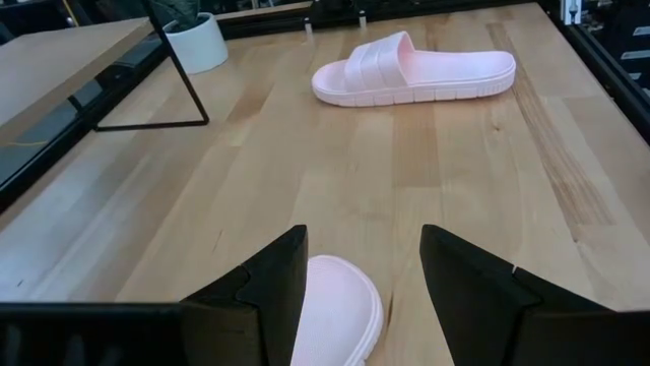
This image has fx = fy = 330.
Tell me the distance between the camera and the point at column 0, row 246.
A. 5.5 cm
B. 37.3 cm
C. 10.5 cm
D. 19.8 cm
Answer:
B
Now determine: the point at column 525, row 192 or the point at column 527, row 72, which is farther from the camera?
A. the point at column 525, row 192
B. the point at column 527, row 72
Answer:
B
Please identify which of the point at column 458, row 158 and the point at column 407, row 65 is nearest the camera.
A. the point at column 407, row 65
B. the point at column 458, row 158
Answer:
B
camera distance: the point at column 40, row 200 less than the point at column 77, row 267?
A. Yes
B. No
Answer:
B
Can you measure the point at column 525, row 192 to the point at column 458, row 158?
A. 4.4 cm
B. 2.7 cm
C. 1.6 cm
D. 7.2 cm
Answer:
D
